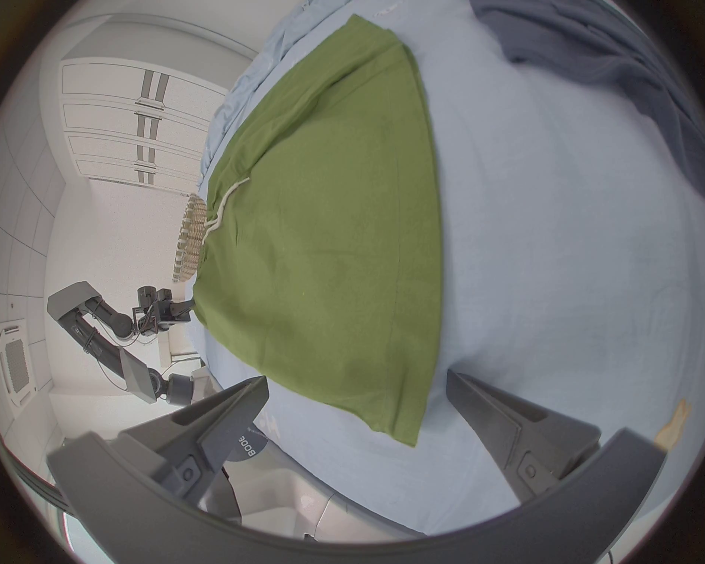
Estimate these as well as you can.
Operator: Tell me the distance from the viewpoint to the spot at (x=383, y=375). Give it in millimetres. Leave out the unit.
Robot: 97
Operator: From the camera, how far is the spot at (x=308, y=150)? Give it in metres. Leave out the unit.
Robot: 0.146
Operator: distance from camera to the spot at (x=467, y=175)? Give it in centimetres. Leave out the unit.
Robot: 7.9
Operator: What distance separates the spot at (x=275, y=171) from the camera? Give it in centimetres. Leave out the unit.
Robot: 17.9
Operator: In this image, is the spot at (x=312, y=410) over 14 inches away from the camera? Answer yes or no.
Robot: no
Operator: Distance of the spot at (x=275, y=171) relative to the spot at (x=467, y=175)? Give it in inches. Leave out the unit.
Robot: 7.2
